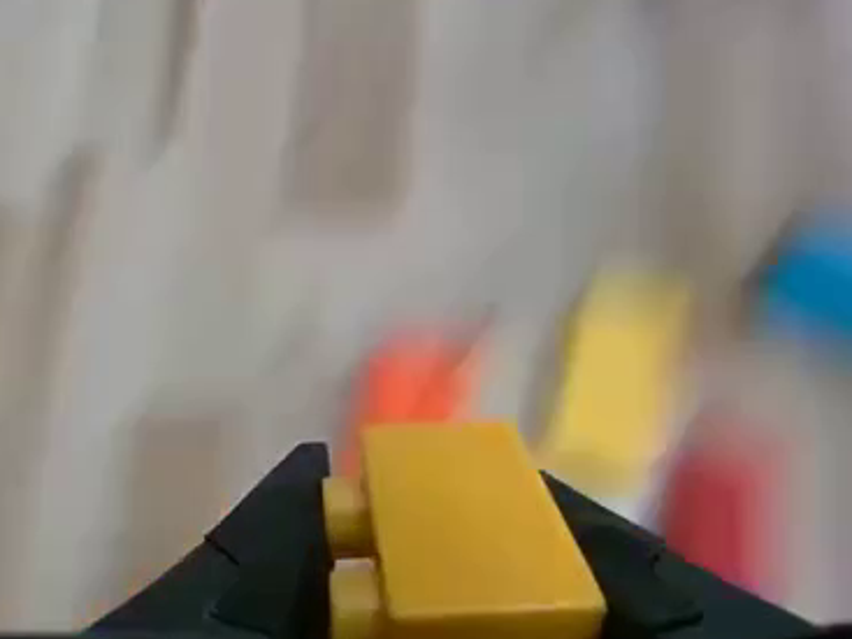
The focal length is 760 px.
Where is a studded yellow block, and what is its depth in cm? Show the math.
Location: (488, 616)
Edges: (333, 594), (600, 594)
Size in the image = 600 − 333 = 267 px
Real size ≈ 2.4 cm
Distance from the camera = focal length × real size ÷ size in the image = 760 × 2.4 ÷ 267 = 6.8 cm
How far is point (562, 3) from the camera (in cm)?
30.3
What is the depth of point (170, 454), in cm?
25.1
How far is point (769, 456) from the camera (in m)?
0.242
